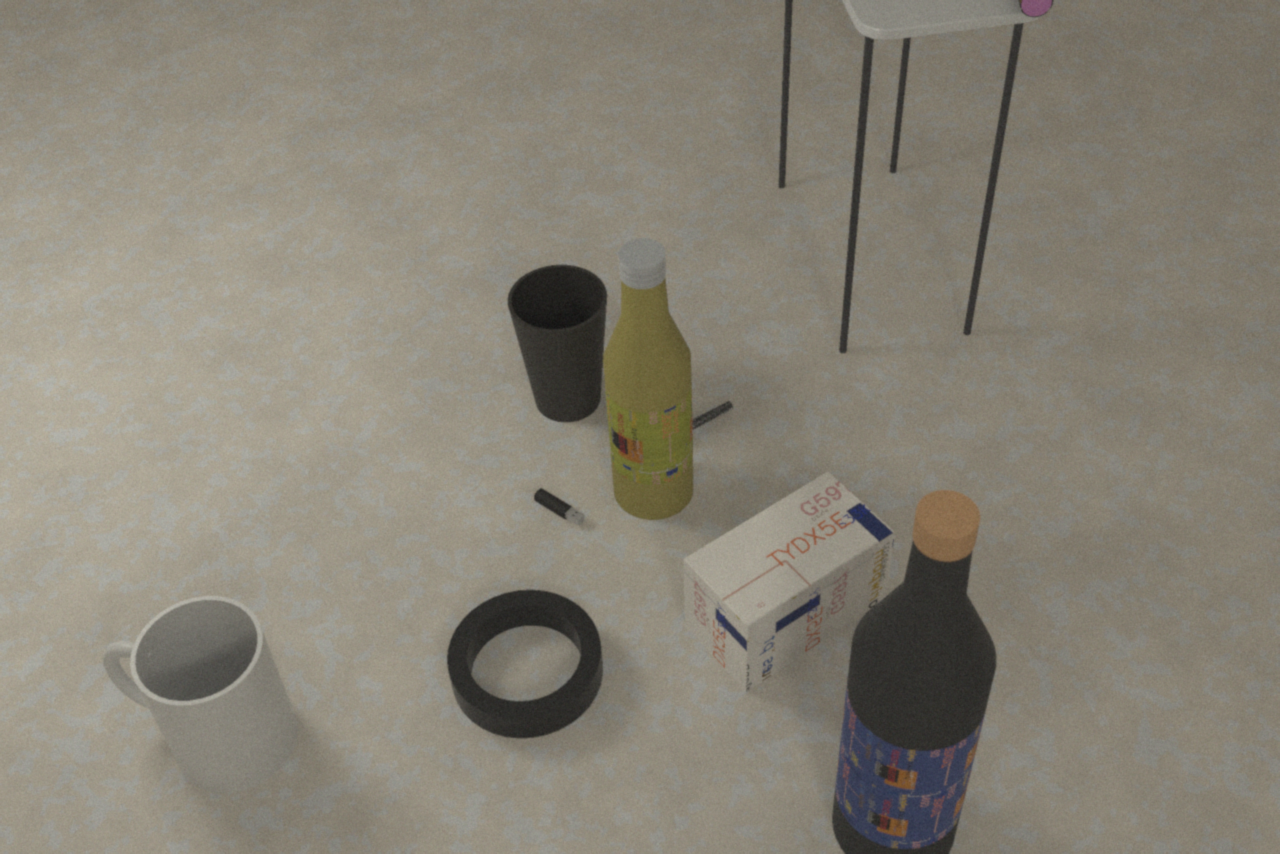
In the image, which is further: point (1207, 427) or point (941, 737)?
point (1207, 427)

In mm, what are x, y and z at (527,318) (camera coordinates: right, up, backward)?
(-86, 83, -1141)

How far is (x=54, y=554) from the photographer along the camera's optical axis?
1097 mm

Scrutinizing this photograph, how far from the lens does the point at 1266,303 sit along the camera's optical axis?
1.227 m

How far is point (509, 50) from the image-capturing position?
4.993 feet

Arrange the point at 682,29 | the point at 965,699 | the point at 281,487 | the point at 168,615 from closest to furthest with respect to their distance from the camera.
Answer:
the point at 965,699 → the point at 168,615 → the point at 281,487 → the point at 682,29

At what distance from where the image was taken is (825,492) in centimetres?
100.8

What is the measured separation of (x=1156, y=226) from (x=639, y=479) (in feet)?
1.799

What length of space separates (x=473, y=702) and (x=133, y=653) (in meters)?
0.213

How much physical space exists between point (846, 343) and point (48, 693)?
647 mm

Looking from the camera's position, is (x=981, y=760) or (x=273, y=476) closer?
(x=981, y=760)

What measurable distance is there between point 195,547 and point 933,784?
0.571 metres

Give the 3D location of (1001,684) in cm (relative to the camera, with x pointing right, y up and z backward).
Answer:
(24.0, -17.1, -99.0)

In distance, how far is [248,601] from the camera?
1061 mm

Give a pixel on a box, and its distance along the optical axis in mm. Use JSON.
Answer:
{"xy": [787, 579], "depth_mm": 960}

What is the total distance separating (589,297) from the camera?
113.5cm

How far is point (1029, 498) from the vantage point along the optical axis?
109.7 cm

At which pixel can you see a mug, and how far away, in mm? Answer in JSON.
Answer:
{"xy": [199, 666], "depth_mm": 976}

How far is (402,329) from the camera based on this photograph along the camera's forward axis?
1.246m
